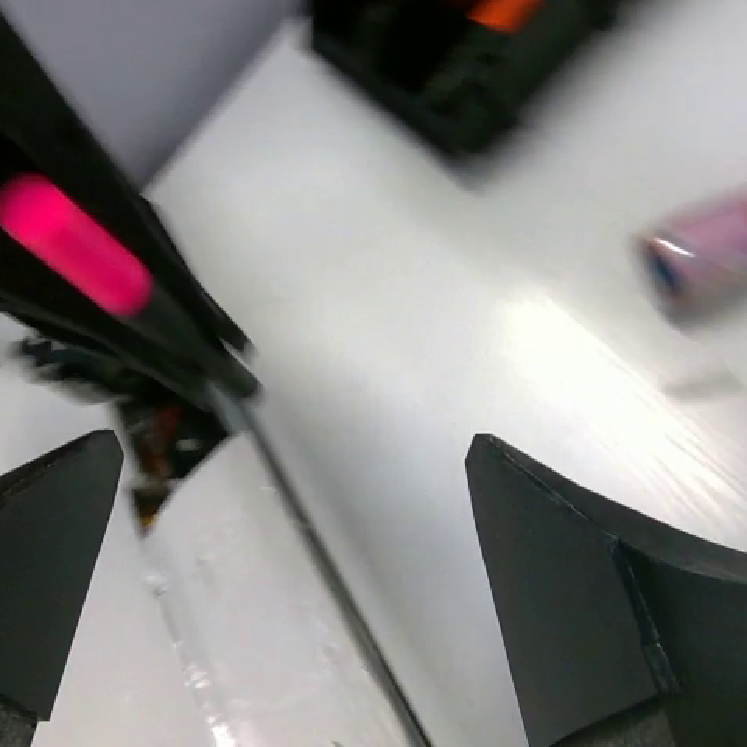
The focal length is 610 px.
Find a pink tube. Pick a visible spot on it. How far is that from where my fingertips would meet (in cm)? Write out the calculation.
Where the fingertips would meet: pixel (289, 447), depth: about 14.9 cm
Pink tube: pixel (31, 209), depth: about 14.4 cm
Ahead = object depth - fingertip depth = 14.4 - 14.9 = -0.5 cm
Right of the fingertips: about -6.1 cm
Down from the fingertips: about -5.7 cm
Distance = sqrt(ahead^2 + right^2 + down^2) = sqrt((-0.5)^2 + (-6.1)^2 + (-5.7)^2) = 8.4 cm
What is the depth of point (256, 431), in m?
0.51
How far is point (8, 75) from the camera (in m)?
0.15
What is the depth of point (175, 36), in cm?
65.1
